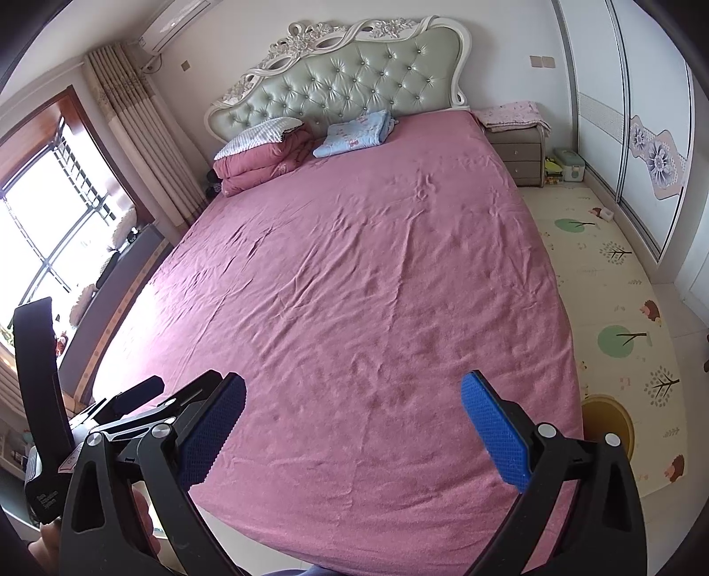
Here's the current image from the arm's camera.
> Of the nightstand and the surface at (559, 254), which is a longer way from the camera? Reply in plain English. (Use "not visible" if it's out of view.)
That would be the nightstand.
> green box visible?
Yes.
